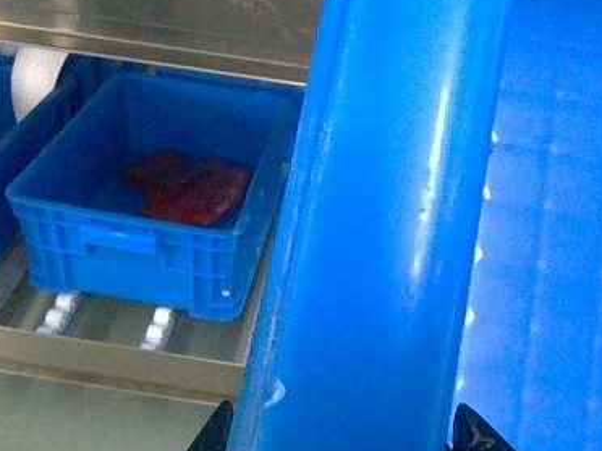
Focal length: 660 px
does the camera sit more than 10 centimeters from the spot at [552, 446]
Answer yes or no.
yes
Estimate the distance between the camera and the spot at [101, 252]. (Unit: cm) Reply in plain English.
Roughly 84.3 centimeters.
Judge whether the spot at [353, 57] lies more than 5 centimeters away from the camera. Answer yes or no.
yes
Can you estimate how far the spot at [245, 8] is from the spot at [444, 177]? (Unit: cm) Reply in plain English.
I get 47.0 centimeters.
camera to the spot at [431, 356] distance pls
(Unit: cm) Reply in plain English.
Around 6.5 centimeters.
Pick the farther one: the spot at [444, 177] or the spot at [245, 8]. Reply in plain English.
My answer is the spot at [245, 8].
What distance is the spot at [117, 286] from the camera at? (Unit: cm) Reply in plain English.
It's about 87.5 centimeters away.
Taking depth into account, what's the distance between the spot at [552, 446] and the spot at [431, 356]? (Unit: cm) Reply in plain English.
16.3 centimeters
